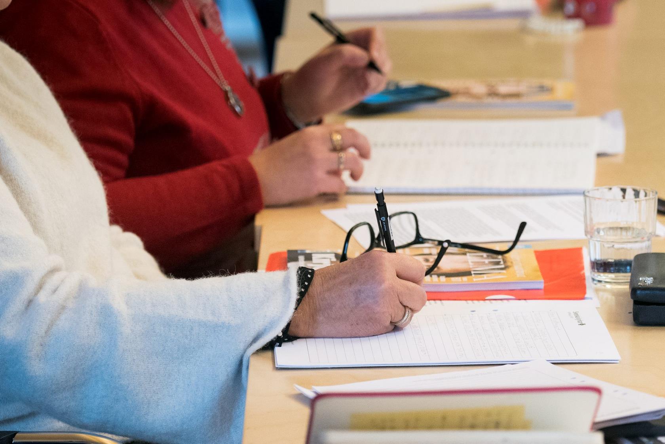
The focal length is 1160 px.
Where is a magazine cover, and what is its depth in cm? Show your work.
Location: (479, 269)
Opposite edges: (399, 252), (540, 274)
Size in the image = √((540 − 399)² + (274 − 252)²) = 143 px
Real size ≈ 12.8 cm
Distance from the camera = focal length × real size / size in the image = 1160 × 12.8 / 143 = 103.8 cm
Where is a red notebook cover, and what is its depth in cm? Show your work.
Location: (550, 266)
Opposite edges: (265, 269), (584, 279)
Size in the image = √((584 − 265)² + (279 − 269)²) = 319 px
Real size ≈ 28.5 cm
Distance from the camera = focal length × real size / size in the image = 1160 × 28.5 / 319 = 103.6 cm
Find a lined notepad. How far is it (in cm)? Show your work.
Location: (469, 337)
Opposite edges: (274, 353), (604, 327)
Size in the image = √((604 − 274)² + (353 − 327)²) = 331 px
Real size ≈ 26.7 cm
Distance from the camera = focal length × real size / size in the image = 1160 × 26.7 / 331 = 93.6 cm
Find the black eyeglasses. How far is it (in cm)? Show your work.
Location: (414, 237)
Opposite edges: (346, 233), (517, 244)
Size in the image = √((517 − 346)² + (244 − 233)²) = 171 px
Real size ≈ 16.7 cm
Distance from the camera = focal length × real size / size in the image = 1160 × 16.7 / 171 = 113.3 cm
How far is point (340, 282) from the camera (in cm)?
96.0
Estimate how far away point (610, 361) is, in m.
0.907
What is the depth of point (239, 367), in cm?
93.1
